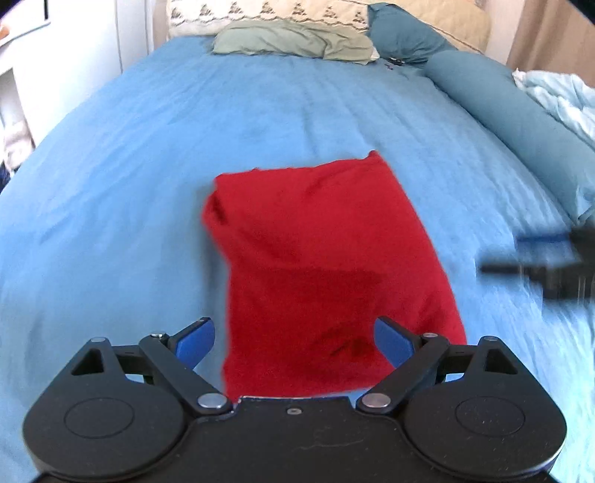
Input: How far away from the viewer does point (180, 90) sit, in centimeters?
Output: 52.4 cm
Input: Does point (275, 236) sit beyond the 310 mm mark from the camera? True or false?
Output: False
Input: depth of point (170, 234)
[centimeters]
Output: 27.1 cm
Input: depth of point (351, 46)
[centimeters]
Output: 81.3 cm
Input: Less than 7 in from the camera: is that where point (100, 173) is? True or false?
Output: False
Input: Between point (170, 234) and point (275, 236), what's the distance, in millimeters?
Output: 119 mm
